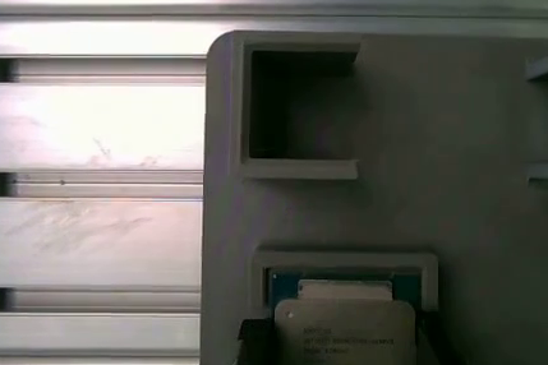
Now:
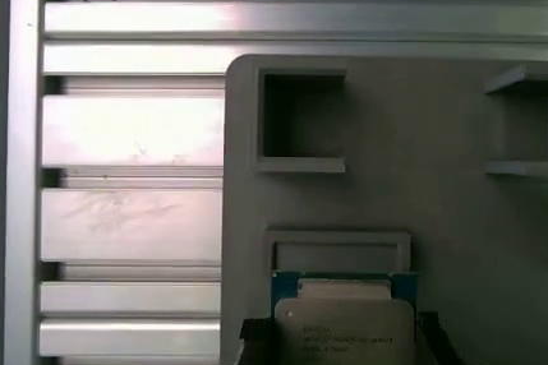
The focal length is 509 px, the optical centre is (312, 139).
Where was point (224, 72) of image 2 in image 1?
[205, 53]
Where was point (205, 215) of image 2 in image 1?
[181, 230]
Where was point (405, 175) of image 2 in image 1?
[429, 181]
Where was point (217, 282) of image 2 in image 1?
[196, 312]
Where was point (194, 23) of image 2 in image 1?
out of view
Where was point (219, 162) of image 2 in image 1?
[198, 165]
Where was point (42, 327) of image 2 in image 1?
out of view
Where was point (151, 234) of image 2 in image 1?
[115, 253]
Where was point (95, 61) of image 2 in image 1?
[47, 41]
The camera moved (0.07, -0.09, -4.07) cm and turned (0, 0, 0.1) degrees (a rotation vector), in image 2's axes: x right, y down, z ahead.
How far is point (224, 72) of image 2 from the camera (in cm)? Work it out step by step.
In image 1: (205, 53)
Lens distortion: small
With the camera's turn undone = (205, 53) rotated by (0, 0, -0.1) degrees = (205, 53)
Disparity in x = 205 - 224 = -19 px
Pixels from centre = 205 - 312 = -107 px
Depth = (focal length * move right - pixels from centre * move ahead) / disparity = (509 * 0.07 - (-107) * (-4.07)) / (-19) = (35.63 - 435.49) / (-19) = -399.86 / (-19) = 21.0 cm
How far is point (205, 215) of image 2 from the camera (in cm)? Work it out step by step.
In image 1: (181, 230)
Lens distortion: small
With the camera's turn undone = (181, 230) rotated by (0, 0, -0.1) degrees = (181, 230)
Disparity in x = 181 - 205 = -24 px
Pixels from centre = 181 - 312 = -131 px
Depth = (focal length * move right - pixels from centre * move ahead) / disparity = (509 * 0.07 - (-131) * (-4.07)) / (-24) = (35.63 - 533.17) / (-24) = -497.54 / (-24) = 20.7 cm
